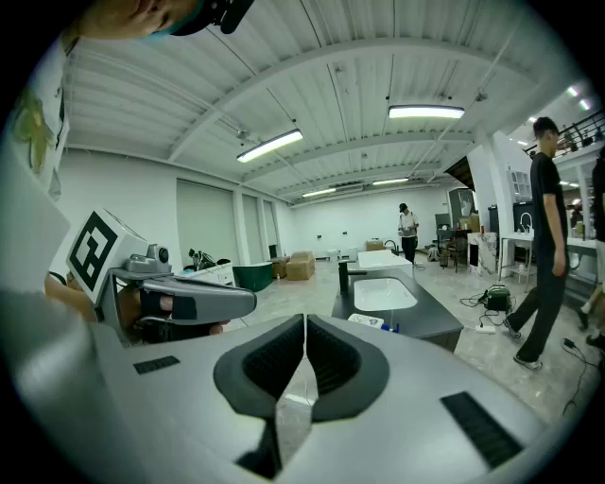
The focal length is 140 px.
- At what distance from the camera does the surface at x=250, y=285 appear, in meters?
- 3.227 m
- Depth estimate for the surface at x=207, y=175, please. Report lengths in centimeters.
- 279.0 cm
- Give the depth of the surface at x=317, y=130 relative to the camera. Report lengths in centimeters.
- 223.5 cm
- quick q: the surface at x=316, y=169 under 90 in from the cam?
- No
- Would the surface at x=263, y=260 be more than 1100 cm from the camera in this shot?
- No
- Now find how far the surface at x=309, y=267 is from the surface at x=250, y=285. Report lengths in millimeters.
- 1655 mm
